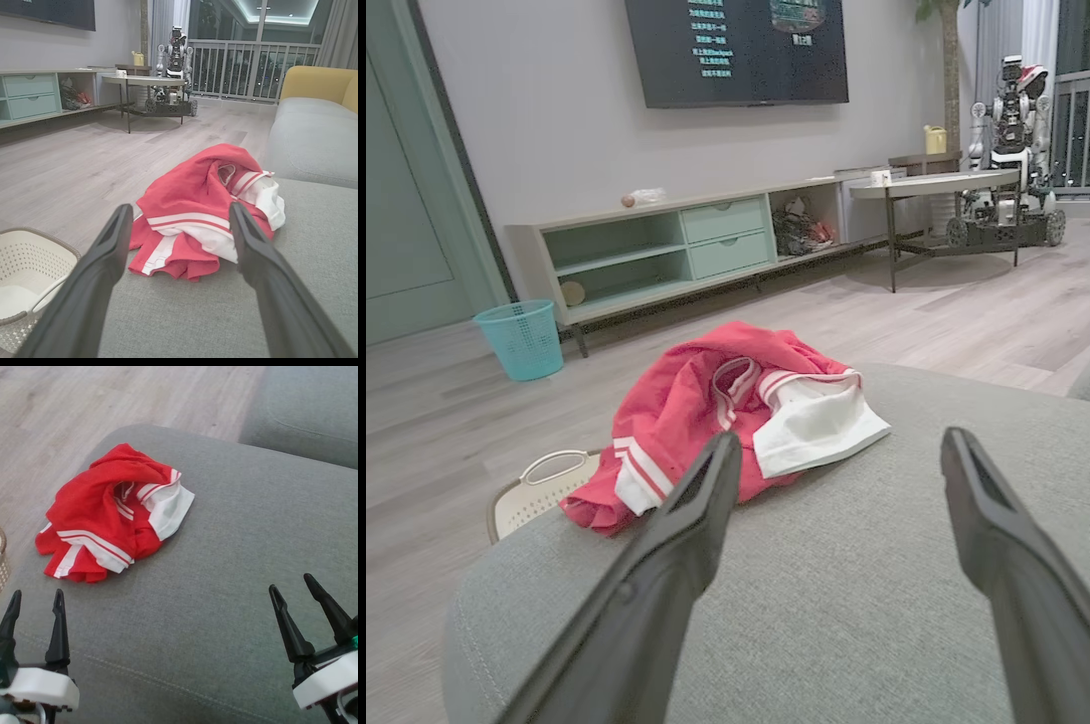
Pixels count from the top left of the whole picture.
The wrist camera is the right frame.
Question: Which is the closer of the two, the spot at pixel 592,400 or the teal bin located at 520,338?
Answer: The spot at pixel 592,400.

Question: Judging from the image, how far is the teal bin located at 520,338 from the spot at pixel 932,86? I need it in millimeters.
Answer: 3095 millimeters.

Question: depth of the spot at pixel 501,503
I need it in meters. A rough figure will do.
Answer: 0.90 meters.

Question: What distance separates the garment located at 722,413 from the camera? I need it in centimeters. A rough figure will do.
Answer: 42 centimeters.

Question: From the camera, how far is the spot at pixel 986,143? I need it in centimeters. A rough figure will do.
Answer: 271 centimeters.

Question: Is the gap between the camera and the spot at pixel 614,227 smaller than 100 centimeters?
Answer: No.

